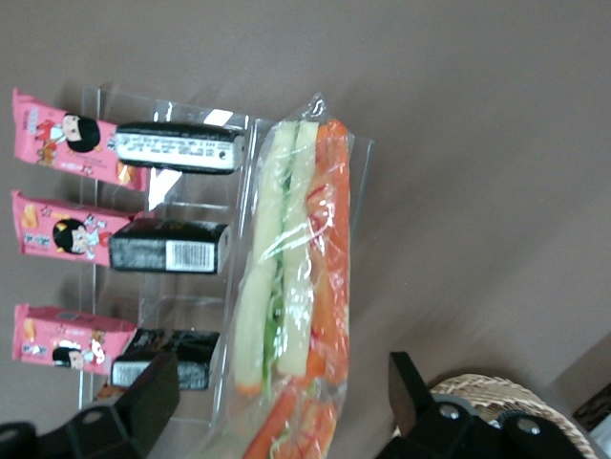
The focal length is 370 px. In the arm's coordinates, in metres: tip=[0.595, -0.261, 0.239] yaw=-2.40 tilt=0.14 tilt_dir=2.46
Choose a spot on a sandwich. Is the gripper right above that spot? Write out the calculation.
Sandwich: pixel (291, 296)
Spot straight below the gripper: (288, 328)
Offset right in the image ≈ 0.001 m
Offset up in the image ≈ 0.015 m
Image right, in the arm's axes = (cos(yaw), sin(yaw)) = (cos(-2.40), sin(-2.40)) = (-0.737, -0.675)
Image up, in the arm's axes = (-sin(yaw), cos(yaw)) = (0.675, -0.737)
Move = offset right * image right + offset up * image up = 0.001 * (-0.737, -0.675) + 0.015 * (0.675, -0.737) = (0.009, -0.012) m
Target = tip + move = (0.595, -0.261) + (0.009, -0.012) = (0.604, -0.273) m
Distance to move = sqrt(0.009^2 + (-0.012)^2) = 0.015 m
Lined up (within 0.02 m)? 0.015 < 0.02, so yes
